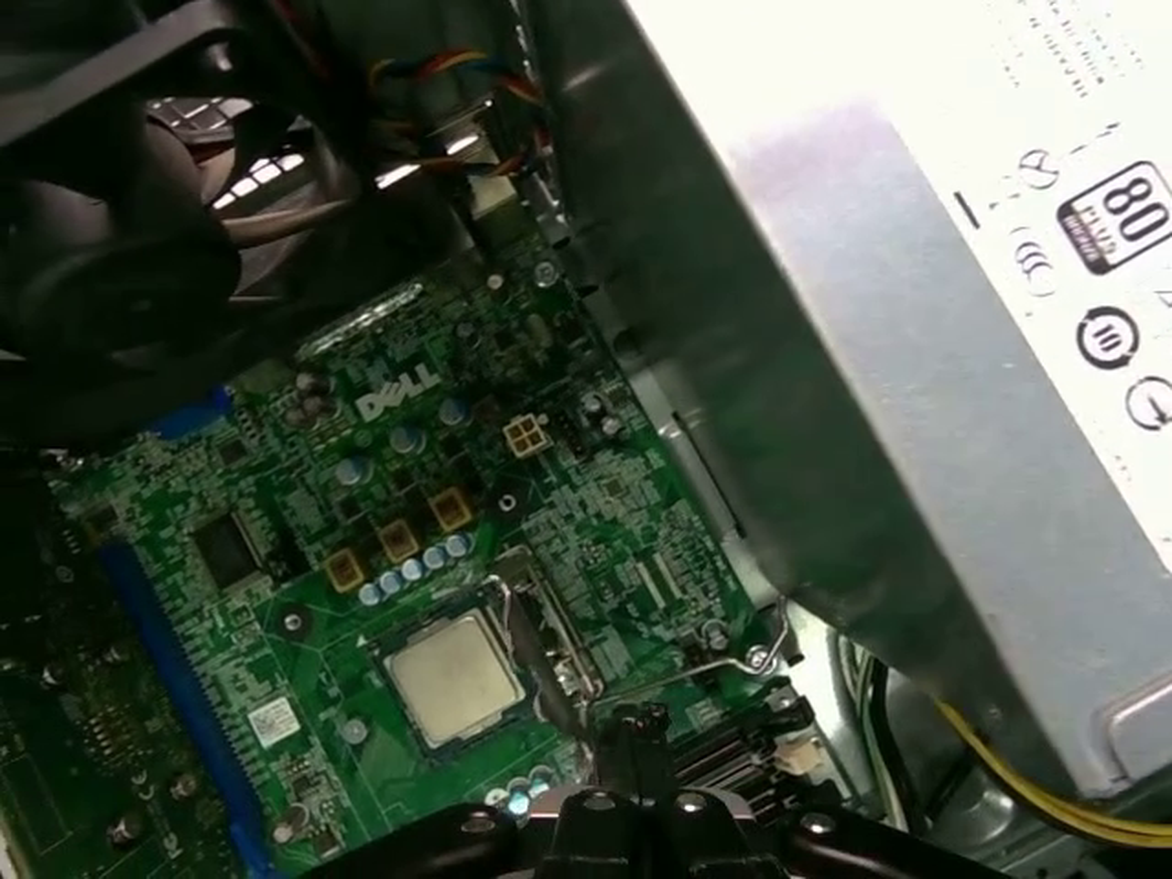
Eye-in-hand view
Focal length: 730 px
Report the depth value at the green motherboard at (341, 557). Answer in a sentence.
The z-distance from the camera to the green motherboard at (341, 557) is 21.5 cm.
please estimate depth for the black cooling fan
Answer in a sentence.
The depth at the black cooling fan is 12.3 cm.
